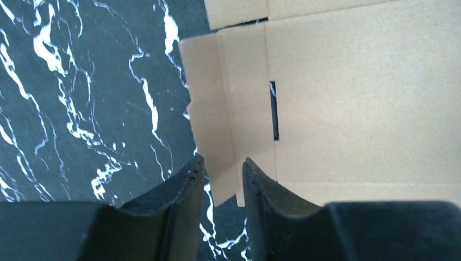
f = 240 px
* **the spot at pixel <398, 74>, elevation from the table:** 0.0 cm
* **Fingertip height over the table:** 5.7 cm
